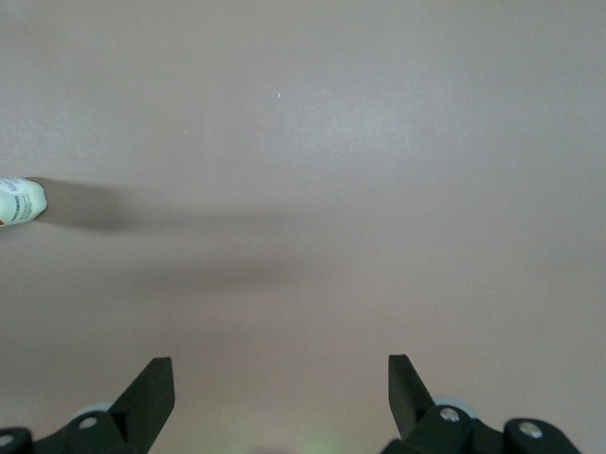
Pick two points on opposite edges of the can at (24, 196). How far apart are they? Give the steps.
Actual size ≈ 6.7 cm
Edge pixels: (24, 179), (24, 222)
Size in the image = 222 - 179 = 43 px
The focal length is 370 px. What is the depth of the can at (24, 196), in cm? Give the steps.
Depth = focal length × actual size / size in the image = 370 × 6.7 / 43 = 57.7 cm
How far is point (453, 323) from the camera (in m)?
0.65
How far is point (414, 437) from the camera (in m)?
0.10
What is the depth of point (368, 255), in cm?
62.6
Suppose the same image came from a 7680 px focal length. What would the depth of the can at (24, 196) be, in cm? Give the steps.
Depth = focal length × actual size / size in the image = 7680 × 6.7 / 43 = 1196.7 cm
